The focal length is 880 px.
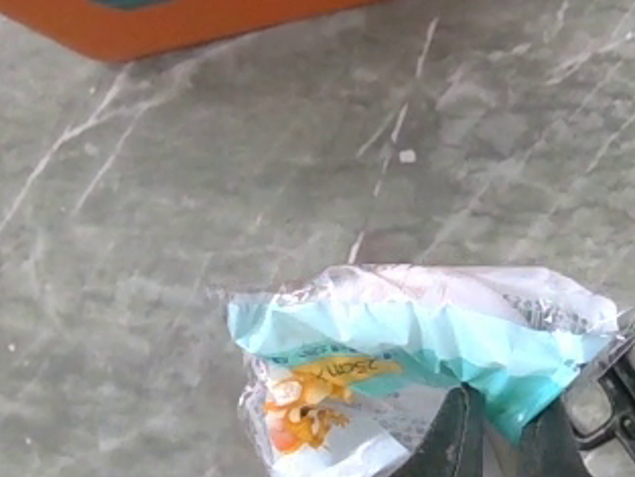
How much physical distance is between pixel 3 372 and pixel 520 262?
251 millimetres

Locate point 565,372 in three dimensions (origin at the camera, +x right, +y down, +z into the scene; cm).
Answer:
(3.8, 2.0, 13.0)

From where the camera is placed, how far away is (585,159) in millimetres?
347

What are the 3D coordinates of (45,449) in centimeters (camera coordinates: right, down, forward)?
(-11.9, 9.7, 43.5)

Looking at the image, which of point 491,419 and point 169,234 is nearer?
point 491,419

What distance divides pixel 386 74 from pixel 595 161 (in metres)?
0.102

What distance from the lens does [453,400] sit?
134 millimetres

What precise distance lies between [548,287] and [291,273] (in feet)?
0.862

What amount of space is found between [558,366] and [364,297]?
33 millimetres

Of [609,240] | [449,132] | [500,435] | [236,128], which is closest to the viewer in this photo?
[500,435]

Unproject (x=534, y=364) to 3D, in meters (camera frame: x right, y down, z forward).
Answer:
(0.033, 0.019, 0.131)

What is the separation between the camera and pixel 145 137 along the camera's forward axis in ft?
1.453

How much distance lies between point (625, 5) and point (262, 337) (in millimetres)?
272

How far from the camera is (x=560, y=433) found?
117mm

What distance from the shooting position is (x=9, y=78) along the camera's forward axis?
48.4 cm

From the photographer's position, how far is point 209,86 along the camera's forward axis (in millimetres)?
433

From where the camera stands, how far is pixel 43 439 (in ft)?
1.433

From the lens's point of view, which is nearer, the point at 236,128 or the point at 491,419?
the point at 491,419

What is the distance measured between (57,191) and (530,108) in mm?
229

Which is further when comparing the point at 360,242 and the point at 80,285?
the point at 80,285

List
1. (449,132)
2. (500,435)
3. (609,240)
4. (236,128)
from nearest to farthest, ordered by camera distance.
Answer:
(500,435) < (609,240) < (449,132) < (236,128)

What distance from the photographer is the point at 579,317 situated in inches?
5.23

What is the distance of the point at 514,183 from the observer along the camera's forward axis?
1.178 feet
